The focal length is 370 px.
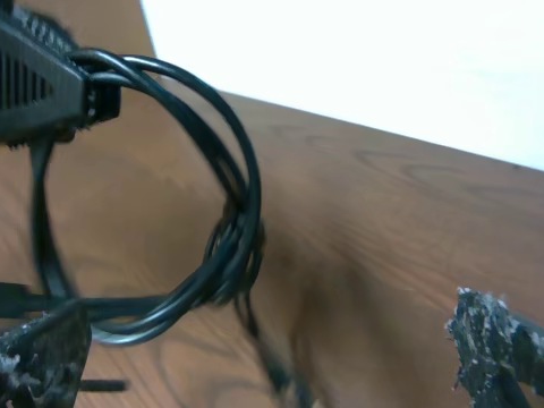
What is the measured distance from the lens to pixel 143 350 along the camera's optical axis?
0.423 metres

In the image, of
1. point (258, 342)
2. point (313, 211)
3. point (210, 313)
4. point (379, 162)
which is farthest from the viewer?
point (379, 162)

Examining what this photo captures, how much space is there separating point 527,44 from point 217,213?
0.519 m

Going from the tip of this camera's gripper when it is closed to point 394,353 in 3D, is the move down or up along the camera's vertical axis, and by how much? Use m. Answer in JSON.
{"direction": "down", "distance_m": 0.125}

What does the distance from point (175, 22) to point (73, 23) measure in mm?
246

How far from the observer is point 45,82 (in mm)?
143

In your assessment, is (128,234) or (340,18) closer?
(128,234)

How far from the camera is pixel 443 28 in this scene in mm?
579

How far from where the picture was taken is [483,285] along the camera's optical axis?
44.9cm

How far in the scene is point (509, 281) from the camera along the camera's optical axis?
1.472 feet

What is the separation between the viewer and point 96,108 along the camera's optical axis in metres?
0.146

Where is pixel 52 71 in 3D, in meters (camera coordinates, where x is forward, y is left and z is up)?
(0.139, 0.085, 0.051)

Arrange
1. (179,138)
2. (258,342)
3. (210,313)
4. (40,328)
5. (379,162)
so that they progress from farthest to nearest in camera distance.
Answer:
(179,138) → (379,162) → (210,313) → (258,342) → (40,328)

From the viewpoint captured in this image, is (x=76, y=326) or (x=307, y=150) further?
(x=307, y=150)

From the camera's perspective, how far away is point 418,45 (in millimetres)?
615

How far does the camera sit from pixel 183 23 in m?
0.936

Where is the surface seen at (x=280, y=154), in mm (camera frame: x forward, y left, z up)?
(710, -16, 95)

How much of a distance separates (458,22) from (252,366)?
22.52 inches

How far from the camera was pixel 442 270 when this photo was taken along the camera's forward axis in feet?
1.544

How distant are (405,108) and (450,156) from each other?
0.400 ft

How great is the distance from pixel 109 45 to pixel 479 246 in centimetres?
98.0

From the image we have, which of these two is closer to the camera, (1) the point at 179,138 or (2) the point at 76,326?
(2) the point at 76,326

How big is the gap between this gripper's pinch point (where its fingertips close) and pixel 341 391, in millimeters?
323

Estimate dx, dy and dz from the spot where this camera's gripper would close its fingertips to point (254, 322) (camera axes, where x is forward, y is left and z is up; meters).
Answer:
(0.344, 0.019, -0.107)

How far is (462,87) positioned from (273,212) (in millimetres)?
374

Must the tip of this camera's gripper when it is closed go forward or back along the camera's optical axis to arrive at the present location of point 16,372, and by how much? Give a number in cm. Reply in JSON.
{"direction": "back", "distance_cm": 2.8}

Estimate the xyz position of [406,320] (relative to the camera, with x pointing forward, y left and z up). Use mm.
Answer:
(423, -153, -133)
